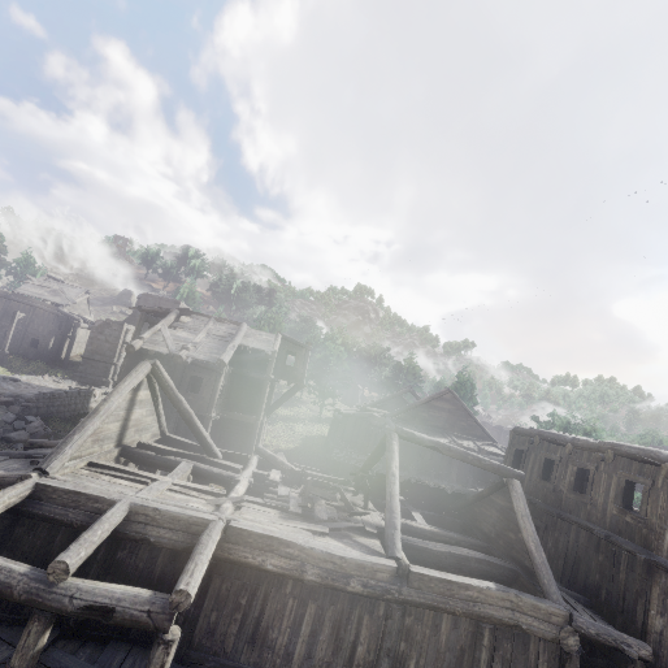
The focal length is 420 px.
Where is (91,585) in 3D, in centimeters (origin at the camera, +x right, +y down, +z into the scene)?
(-452, 473, 777)

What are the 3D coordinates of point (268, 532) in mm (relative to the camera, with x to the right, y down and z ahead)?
(-1620, 4990, 10257)

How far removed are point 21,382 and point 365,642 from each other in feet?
95.7

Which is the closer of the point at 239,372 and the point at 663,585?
the point at 663,585

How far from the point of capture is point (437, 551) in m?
12.3

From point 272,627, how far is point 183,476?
5696 mm

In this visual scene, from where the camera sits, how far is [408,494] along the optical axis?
737 inches

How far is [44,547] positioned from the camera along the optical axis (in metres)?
9.73

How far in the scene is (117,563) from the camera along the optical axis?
973cm

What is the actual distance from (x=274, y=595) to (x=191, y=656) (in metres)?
2.22

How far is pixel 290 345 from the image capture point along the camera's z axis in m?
29.3

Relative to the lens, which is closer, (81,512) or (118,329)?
(81,512)

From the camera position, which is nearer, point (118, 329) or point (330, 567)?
point (330, 567)

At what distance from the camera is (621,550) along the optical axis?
1231cm

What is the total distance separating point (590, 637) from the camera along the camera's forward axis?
10016mm

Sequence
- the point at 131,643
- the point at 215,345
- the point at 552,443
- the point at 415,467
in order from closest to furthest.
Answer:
the point at 131,643, the point at 552,443, the point at 215,345, the point at 415,467

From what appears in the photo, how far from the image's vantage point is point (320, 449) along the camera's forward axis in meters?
35.5

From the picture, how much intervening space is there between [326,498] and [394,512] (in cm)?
255

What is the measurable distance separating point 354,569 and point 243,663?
10.7ft

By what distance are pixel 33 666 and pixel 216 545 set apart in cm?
365

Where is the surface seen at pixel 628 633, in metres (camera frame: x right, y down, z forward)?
(8.57, 8.74, 11.35)

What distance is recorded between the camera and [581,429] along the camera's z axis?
31695 mm

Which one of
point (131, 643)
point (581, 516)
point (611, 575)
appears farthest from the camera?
point (581, 516)
